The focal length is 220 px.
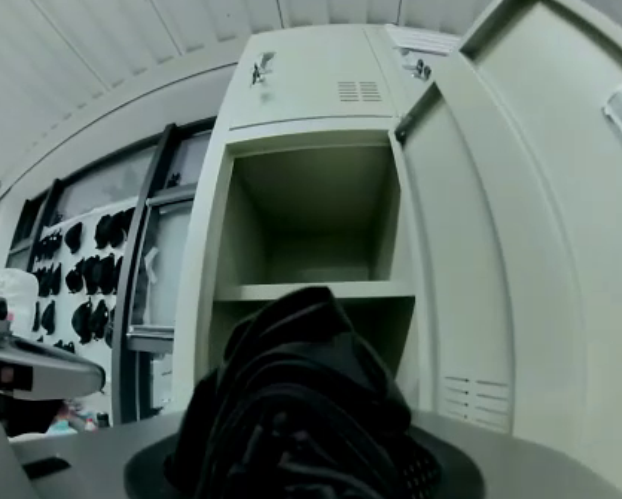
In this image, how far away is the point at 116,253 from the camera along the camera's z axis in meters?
1.225

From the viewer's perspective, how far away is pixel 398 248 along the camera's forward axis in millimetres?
356

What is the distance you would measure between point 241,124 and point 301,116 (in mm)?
93

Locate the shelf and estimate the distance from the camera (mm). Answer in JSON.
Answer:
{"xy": [259, 292], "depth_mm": 288}

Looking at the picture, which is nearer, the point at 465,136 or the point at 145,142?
the point at 465,136

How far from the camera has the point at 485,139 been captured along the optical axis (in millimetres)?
160

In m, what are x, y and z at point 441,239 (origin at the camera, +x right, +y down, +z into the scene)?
(0.134, -0.014, 0.217)

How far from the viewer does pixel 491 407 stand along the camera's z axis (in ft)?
0.388

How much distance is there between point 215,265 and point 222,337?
0.308ft

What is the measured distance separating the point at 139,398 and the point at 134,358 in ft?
0.737

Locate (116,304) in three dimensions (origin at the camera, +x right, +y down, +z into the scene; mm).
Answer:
(-1060, 256, 969)

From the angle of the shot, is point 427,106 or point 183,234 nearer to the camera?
point 427,106

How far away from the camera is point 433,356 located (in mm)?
200

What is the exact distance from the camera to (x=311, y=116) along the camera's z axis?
12.88 inches

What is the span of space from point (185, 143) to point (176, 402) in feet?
6.381

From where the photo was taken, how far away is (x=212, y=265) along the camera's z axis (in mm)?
267

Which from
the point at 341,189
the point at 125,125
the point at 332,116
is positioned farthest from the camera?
the point at 125,125

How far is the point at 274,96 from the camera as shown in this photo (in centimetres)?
35.7
